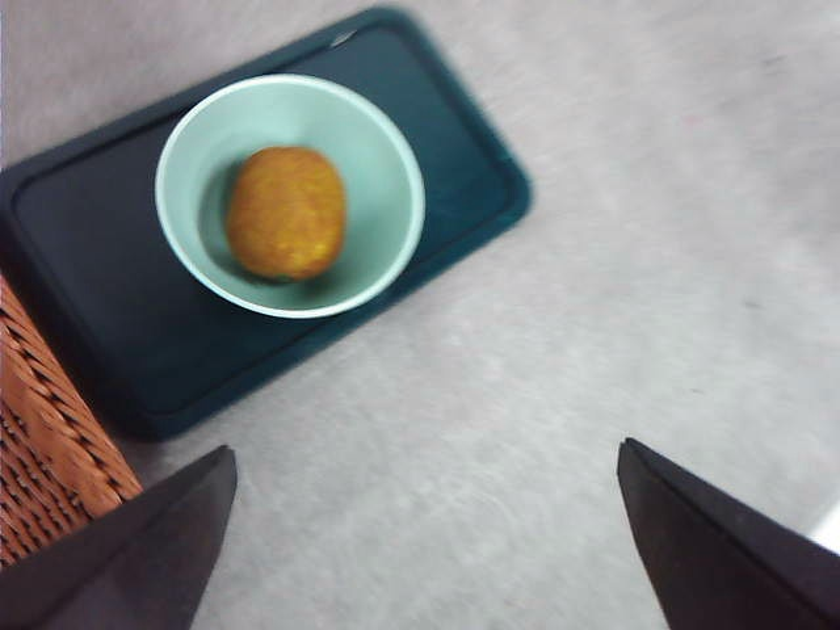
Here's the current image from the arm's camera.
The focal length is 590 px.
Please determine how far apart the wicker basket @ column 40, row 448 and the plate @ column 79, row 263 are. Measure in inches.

About 3.7 inches.

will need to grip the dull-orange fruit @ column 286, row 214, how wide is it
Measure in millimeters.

About 58 millimeters.

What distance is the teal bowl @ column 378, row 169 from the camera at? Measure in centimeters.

About 31.7 centimeters.

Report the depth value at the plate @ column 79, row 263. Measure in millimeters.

About 304 millimeters.

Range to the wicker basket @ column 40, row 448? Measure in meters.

About 0.271 meters.

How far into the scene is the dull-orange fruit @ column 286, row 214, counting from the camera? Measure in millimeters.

About 290 millimeters.

